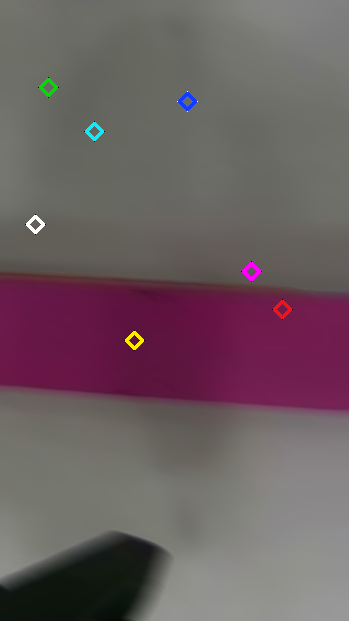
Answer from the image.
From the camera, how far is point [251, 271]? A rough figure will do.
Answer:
It's roughly 14cm from the lens.
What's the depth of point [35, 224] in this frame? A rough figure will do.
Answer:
Around 14cm.
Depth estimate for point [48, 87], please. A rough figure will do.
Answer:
Close to 14cm.
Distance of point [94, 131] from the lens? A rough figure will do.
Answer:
Point [94, 131] sits about 14cm away.
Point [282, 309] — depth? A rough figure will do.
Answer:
12cm.
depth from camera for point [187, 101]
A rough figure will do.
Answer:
Looks like 14cm.
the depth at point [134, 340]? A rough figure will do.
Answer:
13cm or so.
